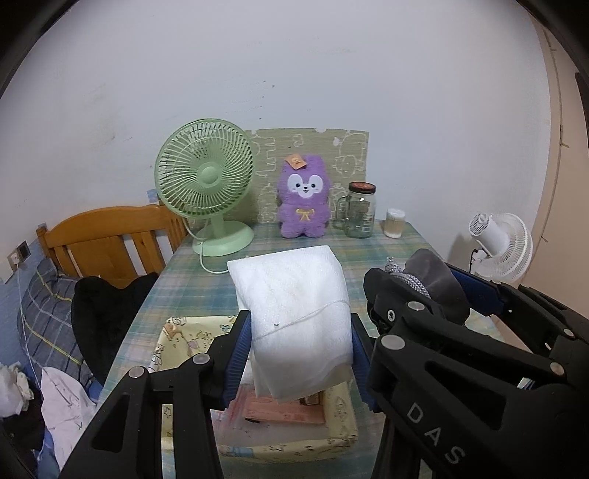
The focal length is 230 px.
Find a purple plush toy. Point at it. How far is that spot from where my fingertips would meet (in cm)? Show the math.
Where the fingertips would meet: pixel (296, 316), depth ≈ 13.1 cm
Purple plush toy: pixel (303, 188), depth ≈ 55.9 cm
Ahead = object depth - fingertip depth = 55.9 - 13.1 = 42.8 cm
Right of the fingertips ≈ 1.8 cm
Down from the fingertips ≈ -21.0 cm
Straight-line distance = sqrt(ahead^2 + right^2 + down^2) = sqrt(42.8^2 + 1.8^2 + (-21.0)^2) = 47.7 cm
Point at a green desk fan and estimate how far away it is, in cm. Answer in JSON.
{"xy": [205, 163], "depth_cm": 38.7}
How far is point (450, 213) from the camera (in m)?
0.704
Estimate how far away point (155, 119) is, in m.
0.477
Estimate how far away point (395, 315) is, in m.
0.089
